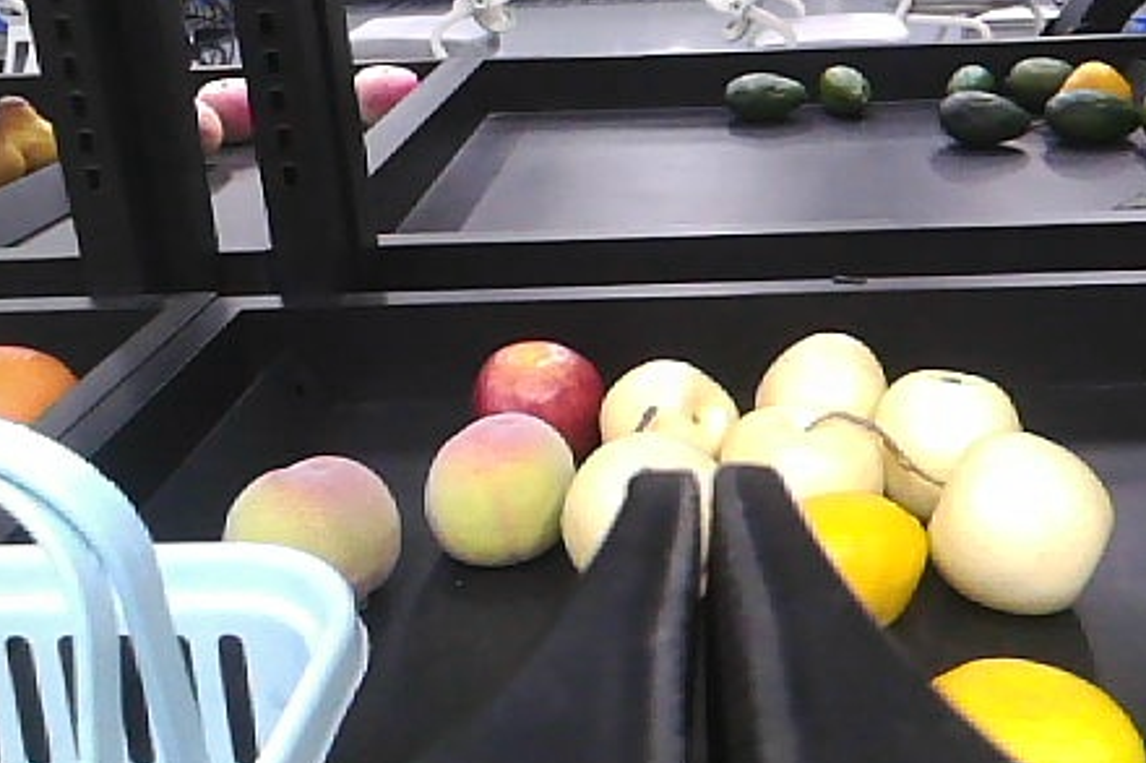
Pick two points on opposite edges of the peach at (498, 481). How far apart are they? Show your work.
Actual size ≈ 7.6 cm
Edges: (479, 563), (514, 413)
Apparent size = √((514 - 479)² + (563 - 413)²) = 154 px
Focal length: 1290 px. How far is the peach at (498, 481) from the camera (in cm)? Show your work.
Distance from the camera = focal length · actual size / apparent size = 1290 · 7.6 / 154 = 63.7 cm
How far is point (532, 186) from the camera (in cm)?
127.2
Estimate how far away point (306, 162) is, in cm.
82.9
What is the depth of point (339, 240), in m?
0.860
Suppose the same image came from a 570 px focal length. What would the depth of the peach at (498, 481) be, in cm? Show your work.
Distance from the camera = focal length · actual size / apparent size = 570 · 7.6 / 154 = 28.1 cm
